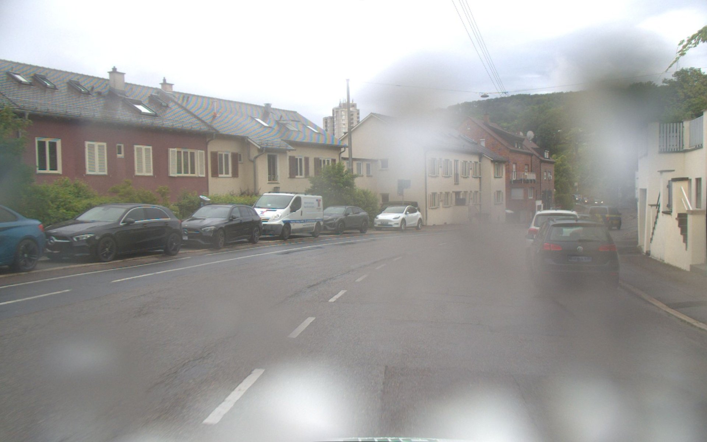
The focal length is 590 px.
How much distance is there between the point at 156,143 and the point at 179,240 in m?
15.4

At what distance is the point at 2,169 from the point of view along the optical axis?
15.4 metres

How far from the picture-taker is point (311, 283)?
12.6 m

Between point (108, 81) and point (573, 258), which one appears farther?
point (108, 81)

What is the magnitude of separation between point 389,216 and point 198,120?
13073 millimetres

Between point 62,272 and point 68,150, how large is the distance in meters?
15.5

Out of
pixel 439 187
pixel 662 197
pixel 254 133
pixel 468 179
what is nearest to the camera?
pixel 662 197

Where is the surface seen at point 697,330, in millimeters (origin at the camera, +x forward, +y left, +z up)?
(8412, -4788, -1530)

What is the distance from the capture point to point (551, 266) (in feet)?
40.5

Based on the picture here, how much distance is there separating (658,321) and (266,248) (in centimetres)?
1504

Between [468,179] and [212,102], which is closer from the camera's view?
[212,102]

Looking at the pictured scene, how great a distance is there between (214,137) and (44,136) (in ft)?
34.7

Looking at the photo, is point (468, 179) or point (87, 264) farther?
point (468, 179)

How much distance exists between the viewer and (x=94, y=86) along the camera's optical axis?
32532mm

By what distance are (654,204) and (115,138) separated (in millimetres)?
23943

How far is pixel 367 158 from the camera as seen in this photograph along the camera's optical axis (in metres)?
52.8

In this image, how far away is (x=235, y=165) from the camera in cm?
3684

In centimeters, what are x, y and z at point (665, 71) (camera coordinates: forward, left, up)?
(1313, -675, 307)

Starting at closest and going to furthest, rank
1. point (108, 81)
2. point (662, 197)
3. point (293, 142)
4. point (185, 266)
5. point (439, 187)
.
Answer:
point (185, 266), point (662, 197), point (108, 81), point (293, 142), point (439, 187)

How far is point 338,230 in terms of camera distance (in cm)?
3116

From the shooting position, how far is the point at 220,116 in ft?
126

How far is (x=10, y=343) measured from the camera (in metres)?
6.72

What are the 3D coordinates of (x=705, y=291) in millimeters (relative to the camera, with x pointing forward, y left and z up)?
(11167, -6504, -1332)
